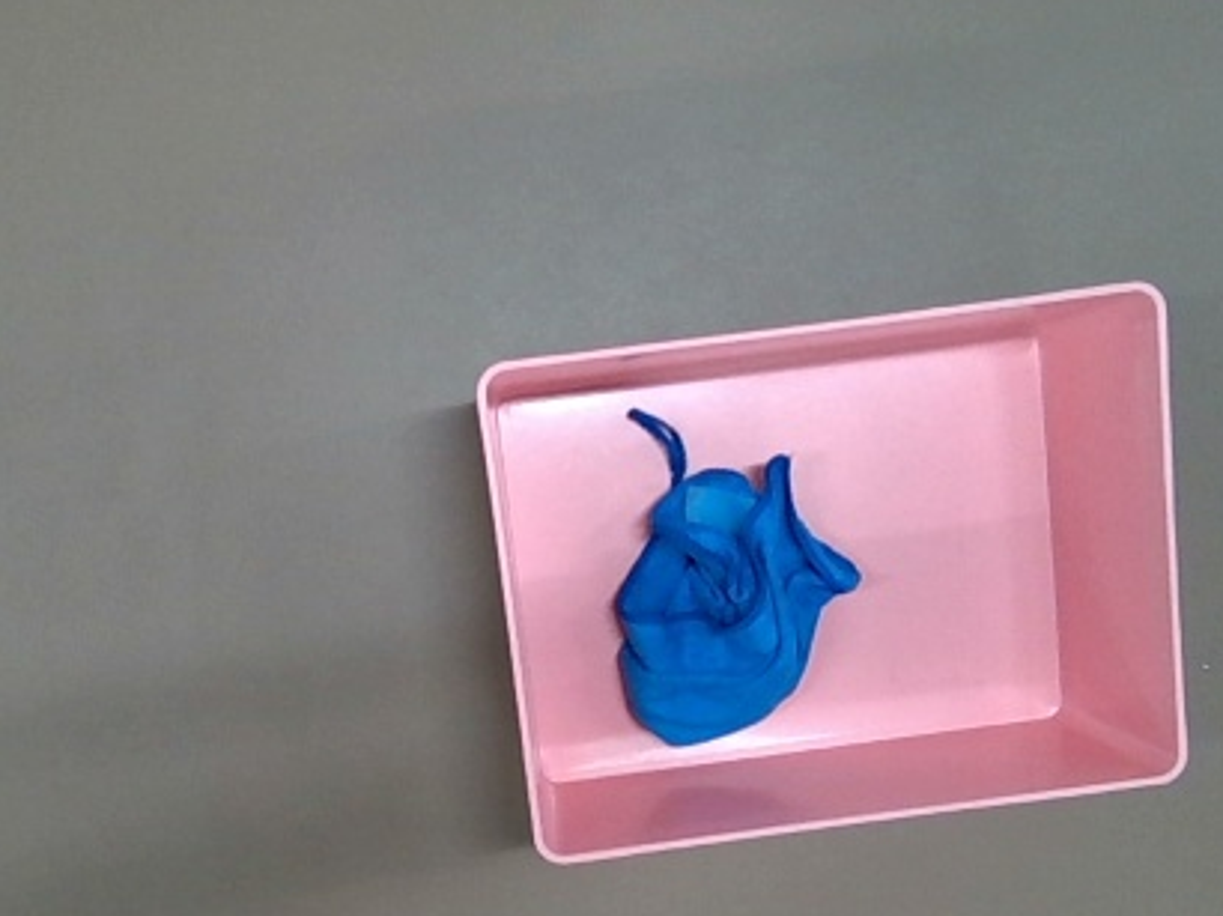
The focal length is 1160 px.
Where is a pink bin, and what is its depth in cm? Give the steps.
Pixel: (982, 449)
Endpoints: (508, 616), (1174, 532)
Span in pixels = sqrt((1174 - 508)^2 + (616 - 532)^2) = 671 px
Real span ≈ 33.1 cm
Distance = focal length * real span / span in pixels = 1160 * 33.1 / 671 = 57.2 cm
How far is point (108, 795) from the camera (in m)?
0.652
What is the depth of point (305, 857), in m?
0.658
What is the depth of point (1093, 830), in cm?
65.9
